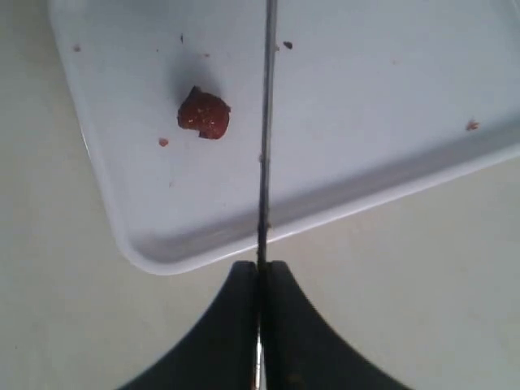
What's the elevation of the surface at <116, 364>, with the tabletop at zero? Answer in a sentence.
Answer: Its height is 0 mm.
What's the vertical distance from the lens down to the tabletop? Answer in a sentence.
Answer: It's 221 mm up.
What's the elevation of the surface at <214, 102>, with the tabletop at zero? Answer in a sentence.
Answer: It's 23 mm up.
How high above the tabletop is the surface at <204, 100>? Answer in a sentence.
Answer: It's 24 mm up.
